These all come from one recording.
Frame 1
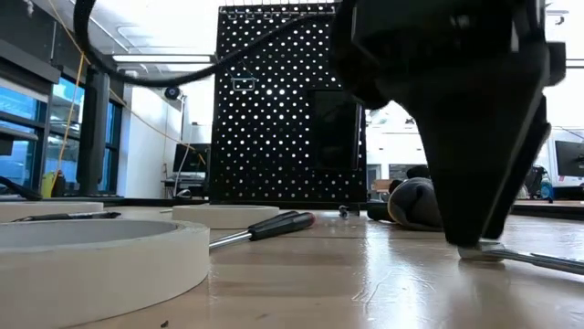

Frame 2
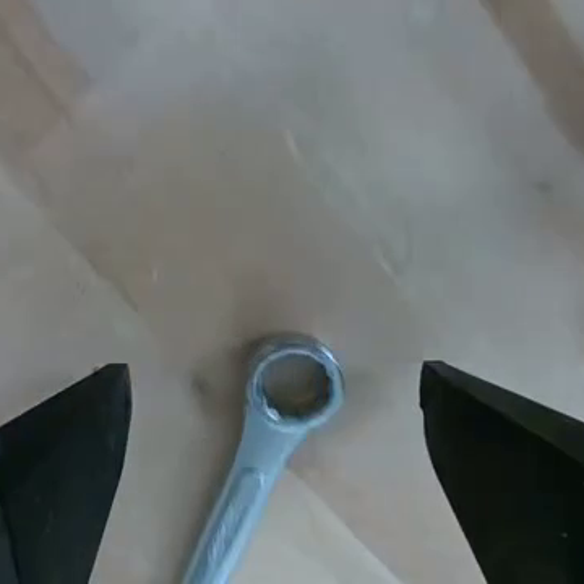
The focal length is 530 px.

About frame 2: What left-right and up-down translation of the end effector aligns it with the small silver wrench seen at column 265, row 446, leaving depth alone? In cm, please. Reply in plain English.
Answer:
Lining the jaws up with the small silver wrench seen at column 265, row 446 requires a translation of 0.1 centimetres left and 2.1 centimetres down.
